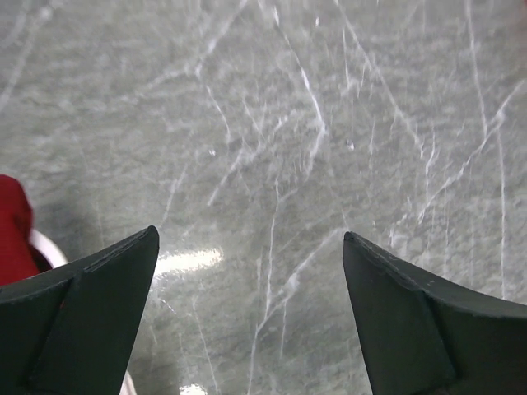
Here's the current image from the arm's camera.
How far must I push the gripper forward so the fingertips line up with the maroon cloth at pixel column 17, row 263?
I'd say 3.5 centimetres.
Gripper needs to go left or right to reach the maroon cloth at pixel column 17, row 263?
Left for the maroon cloth at pixel column 17, row 263.
